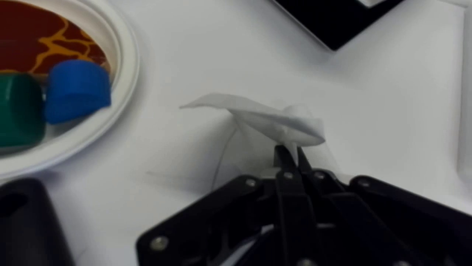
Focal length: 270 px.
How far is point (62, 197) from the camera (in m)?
0.157
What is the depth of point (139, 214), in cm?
16.0
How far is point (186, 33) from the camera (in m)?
0.222
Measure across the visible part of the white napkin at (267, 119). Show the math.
Real size ≈ 8.3 cm
Edge pixels: (212, 93), (320, 144)
Apparent size = √((320 − 212)² + (144 − 93)²) = 119 px
